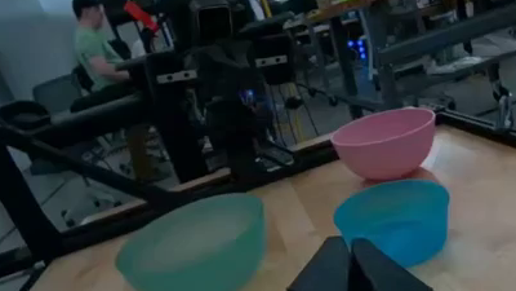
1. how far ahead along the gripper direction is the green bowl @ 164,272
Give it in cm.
24.7 cm
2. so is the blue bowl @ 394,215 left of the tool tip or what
No
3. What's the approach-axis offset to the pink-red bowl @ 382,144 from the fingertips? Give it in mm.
424 mm
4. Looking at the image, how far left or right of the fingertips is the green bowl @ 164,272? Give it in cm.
14.1 cm to the left
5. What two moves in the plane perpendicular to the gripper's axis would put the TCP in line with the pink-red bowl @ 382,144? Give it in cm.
9.1 cm to the right, 8.4 cm down
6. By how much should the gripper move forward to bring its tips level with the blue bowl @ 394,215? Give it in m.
0.334 m
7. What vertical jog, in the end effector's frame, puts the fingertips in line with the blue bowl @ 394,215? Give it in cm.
14.2 cm down
